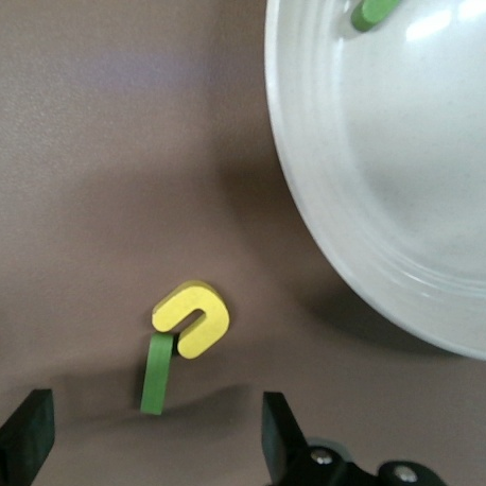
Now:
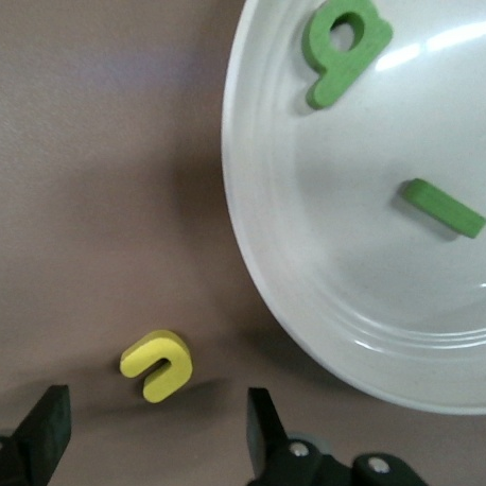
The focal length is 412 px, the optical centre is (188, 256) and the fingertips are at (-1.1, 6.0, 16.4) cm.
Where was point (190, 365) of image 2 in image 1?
[227, 316]
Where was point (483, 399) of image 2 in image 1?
out of view
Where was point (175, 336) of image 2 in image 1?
[209, 286]
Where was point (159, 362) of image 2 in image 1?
[193, 314]
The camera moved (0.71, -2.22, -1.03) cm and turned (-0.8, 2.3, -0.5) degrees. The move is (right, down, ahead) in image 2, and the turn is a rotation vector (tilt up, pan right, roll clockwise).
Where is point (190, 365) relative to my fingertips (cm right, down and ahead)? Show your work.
Same point in image 1: (227, 316)
Lens distortion: small
With the camera's turn undone = (227, 316) rotated by (0.8, -2.3, 0.5) degrees = (210, 310)
Parallax in y = 310 - 365 = -55 px
Pixels from centre = 310 - 256 = 54 px
Depth = (focal length · move down - pixels from centre · move ahead) / parallax = (412 · (-2.22) - 54 · (-1.03)) / (-55) = (-914.64 - (-55.62)) / (-55) = -859.02 / (-55) = 15.6 cm
Right of the camera = (x - centre x) · depth / focal length = (190 - 188) · 15.6 / 412 = 0.1 cm
Down from the camera = (y - centre y) · depth / focal length = (365 - 256) · 15.6 / 412 = 4.1 cm
Offset = (right, down, depth) - fingertips = (0.1, 4.1, 15.6) - (-1.1, 6.0, 16.4) = (1.2, -1.9, -0.8) cm
Would closing now pinch that exact spot? no
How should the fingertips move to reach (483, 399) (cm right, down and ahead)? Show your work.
Same point in image 1: out of view, so can't triangulate
Estimated depth ≈ 15.1 cm
Right of the camera ≈ 11.0 cm
Down from the camera ≈ 5.3 cm
Offset = (right, down, depth) - fingertips = (11.0, 5.3, 15.1) - (-1.1, 6.0, 16.4) = (12.1, -0.7, -1.3) cm
Would closing now pinch that exact spot? no
